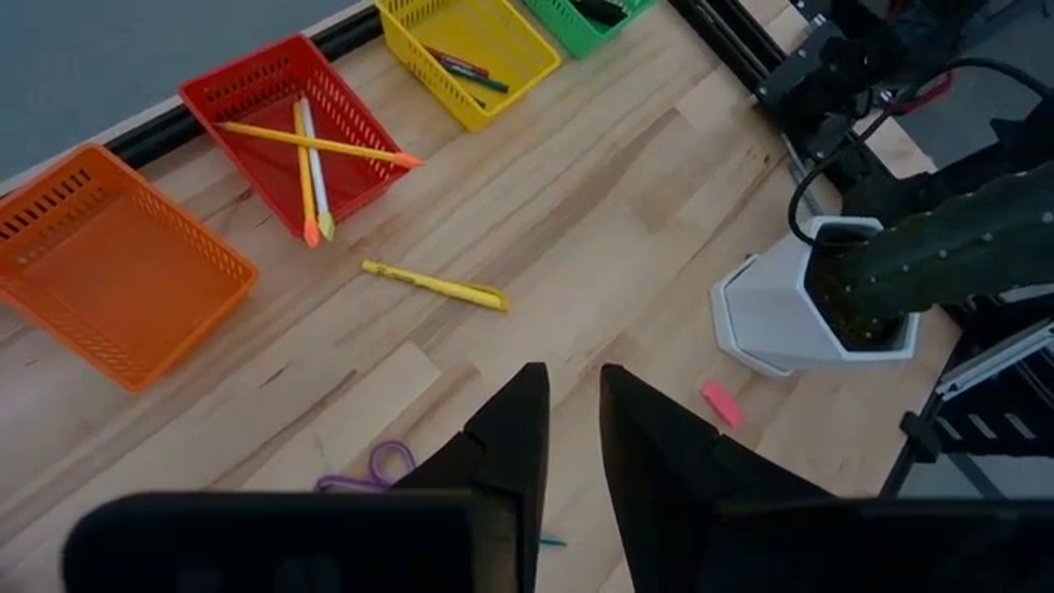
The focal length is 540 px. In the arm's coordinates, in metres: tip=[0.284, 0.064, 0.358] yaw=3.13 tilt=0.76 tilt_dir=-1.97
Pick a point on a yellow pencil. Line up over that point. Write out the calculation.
Yellow pencil: at (404, 158)
Going straight down, the gripper lands at: (393, 467)
Offset right in the image ≈ -0.021 m, ignoring height (the point only appears right of the landing spot because of the viewpoint)
Offset up in the image ≈ 0.238 m
Image right, in the arm's axes = (cos(yaw), sin(yaw)) = (cos(3.13), sin(3.13)) = (-1.000, 0.012)
Image up, in the arm's axes = (-sin(yaw), cos(yaw)) = (-0.012, -1.000)
Move = offset right · image right + offset up · image up = -0.021 · (-1.000, 0.012) + 0.238 · (-0.012, -1.000) = (0.018, -0.238) m
Target = tip + move = (0.284, 0.064) + (0.018, -0.238) = (0.302, -0.174) m
Length of the move = √(0.018² + (-0.238)²) = 0.239 m
Lined up already (within 0.02 m)? 0.239 ≥ 0.02, so no
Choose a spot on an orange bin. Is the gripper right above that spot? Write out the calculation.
Orange bin: at (125, 279)
Going straight down, the gripper lands at: (393, 467)
Offset right in the image ≈ -0.216 m
Offset up in the image ≈ 0.134 m
Image right, in the arm's axes = (cos(yaw), sin(yaw)) = (cos(3.13), sin(3.13)) = (-1.000, 0.012)
Image up, in the arm's axes = (-sin(yaw), cos(yaw)) = (-0.012, -1.000)
Move = offset right · image right + offset up · image up = -0.216 · (-1.000, 0.012) + 0.134 · (-0.012, -1.000) = (0.214, -0.137) m
Target = tip + move = (0.284, 0.064) + (0.214, -0.137) = (0.498, -0.073) m
Length of the move = √(0.214² + (-0.137)²) = 0.254 m
Lined up (within 0.02 m)? 0.254 ≥ 0.02, so no
